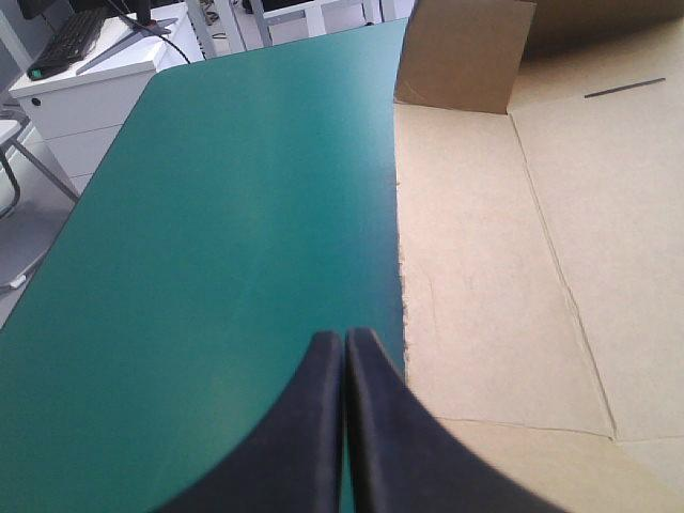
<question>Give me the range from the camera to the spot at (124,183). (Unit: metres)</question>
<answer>Measured from the camera, the spot at (124,183) is 0.507 m away.</answer>
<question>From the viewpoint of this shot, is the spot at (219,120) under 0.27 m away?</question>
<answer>No.</answer>
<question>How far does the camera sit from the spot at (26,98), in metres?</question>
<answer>The distance between the lens and the spot at (26,98) is 1.453 m.</answer>
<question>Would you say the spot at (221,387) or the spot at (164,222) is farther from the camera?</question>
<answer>Measured from the camera, the farther of the spot at (221,387) and the spot at (164,222) is the spot at (164,222).</answer>
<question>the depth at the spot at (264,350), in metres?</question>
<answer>The spot at (264,350) lies at roughly 0.326 m from the camera.</answer>
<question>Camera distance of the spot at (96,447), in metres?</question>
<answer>In this image, the depth of the spot at (96,447) is roughly 0.299 m.</answer>
